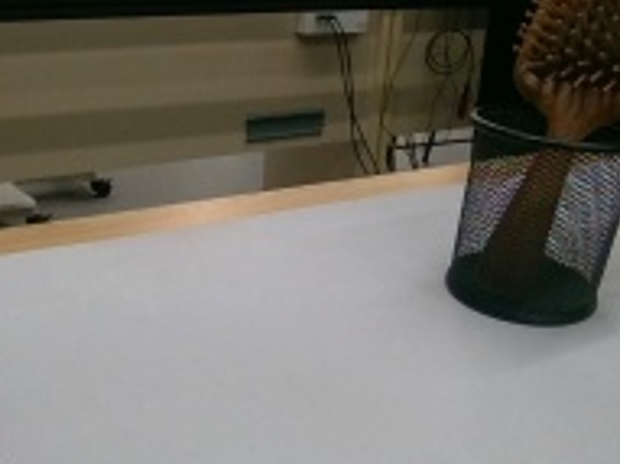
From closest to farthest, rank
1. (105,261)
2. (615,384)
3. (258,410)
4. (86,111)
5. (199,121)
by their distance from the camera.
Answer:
(258,410) → (615,384) → (105,261) → (86,111) → (199,121)

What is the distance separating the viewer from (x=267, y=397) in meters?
0.304

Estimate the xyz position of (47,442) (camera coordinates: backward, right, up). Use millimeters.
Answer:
(-264, -104, -83)

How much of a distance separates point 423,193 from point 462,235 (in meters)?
0.174

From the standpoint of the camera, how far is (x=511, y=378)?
1.088ft

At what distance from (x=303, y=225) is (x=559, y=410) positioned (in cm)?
23.0

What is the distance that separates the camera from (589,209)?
361mm

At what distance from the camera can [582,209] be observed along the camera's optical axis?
0.360m

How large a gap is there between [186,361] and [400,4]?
1.210 m

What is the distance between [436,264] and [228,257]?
12.9cm

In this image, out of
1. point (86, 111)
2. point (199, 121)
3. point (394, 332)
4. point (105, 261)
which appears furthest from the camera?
point (199, 121)

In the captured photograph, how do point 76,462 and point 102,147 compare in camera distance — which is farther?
point 102,147

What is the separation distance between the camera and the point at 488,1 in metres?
1.510

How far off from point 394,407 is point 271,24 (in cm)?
137.4

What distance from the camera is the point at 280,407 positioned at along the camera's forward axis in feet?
0.979

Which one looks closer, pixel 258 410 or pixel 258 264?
pixel 258 410

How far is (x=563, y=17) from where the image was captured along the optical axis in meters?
0.401

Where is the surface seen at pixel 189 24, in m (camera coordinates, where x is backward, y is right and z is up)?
(-1.480, -0.254, 0.431)

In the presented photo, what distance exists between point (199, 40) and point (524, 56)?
1188mm

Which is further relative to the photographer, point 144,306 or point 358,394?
point 144,306

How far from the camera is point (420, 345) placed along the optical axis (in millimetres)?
355

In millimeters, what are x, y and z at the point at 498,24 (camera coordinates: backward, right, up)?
(-1523, 381, 424)

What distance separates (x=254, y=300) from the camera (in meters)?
0.387
